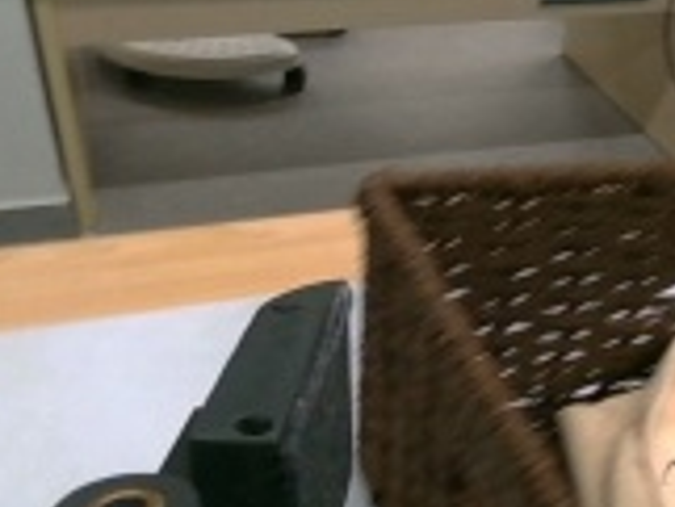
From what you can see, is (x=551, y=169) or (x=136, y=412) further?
(x=136, y=412)

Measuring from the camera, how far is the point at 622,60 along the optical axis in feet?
6.555

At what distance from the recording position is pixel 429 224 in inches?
11.86

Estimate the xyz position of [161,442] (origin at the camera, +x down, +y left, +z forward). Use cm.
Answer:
(7.4, 6.8, 36.3)

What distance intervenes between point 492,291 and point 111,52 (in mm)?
1851

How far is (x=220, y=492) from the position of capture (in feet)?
0.242

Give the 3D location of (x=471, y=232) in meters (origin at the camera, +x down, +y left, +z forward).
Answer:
(-0.007, -0.046, 0.308)

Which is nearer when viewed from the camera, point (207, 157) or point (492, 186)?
point (492, 186)

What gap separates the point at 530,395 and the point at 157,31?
4.046ft

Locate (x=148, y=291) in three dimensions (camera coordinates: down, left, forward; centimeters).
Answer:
(1.9, 9.2, 46.3)

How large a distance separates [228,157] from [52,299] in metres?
1.382

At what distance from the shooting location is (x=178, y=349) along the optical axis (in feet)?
1.344

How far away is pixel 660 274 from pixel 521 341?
0.060 metres

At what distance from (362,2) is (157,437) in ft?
4.086

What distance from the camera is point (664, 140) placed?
1.877 meters

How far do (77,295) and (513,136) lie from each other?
5.123ft

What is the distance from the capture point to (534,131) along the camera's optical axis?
75.98 inches

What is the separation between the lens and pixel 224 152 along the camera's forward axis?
1833 mm

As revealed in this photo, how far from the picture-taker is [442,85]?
2100 mm

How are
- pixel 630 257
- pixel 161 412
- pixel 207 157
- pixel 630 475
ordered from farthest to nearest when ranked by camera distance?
pixel 207 157 > pixel 161 412 > pixel 630 257 > pixel 630 475

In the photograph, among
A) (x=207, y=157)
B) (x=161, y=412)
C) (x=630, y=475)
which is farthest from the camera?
(x=207, y=157)

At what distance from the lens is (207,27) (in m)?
1.480
